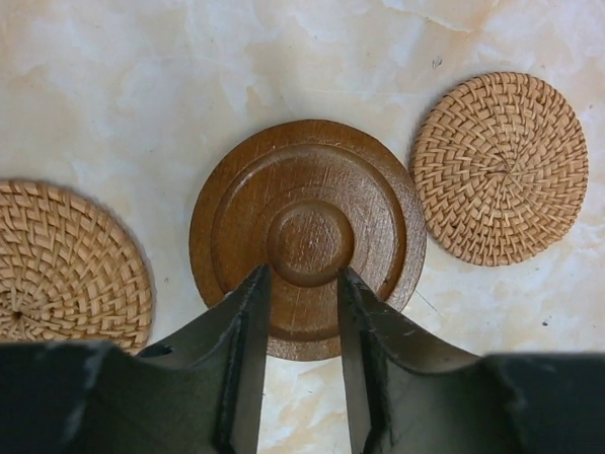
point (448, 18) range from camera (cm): 19
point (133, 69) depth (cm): 17
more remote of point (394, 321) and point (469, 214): point (469, 214)
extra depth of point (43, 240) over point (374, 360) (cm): 9
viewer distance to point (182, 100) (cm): 17
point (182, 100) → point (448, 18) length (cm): 13
